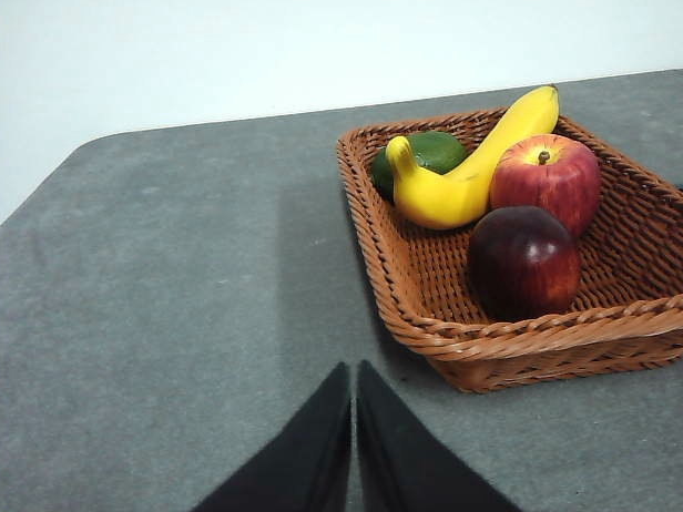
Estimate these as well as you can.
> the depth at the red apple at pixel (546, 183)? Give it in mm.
That's 311 millimetres.
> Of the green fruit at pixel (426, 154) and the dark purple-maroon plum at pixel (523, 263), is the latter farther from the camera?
No
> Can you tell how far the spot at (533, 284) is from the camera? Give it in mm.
It's 259 millimetres away.
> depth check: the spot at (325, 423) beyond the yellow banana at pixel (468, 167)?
No
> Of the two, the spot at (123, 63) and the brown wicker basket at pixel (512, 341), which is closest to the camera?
Closer: the brown wicker basket at pixel (512, 341)
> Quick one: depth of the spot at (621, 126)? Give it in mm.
The depth is 554 millimetres.
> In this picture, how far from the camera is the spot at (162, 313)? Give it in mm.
Around 345 millimetres.
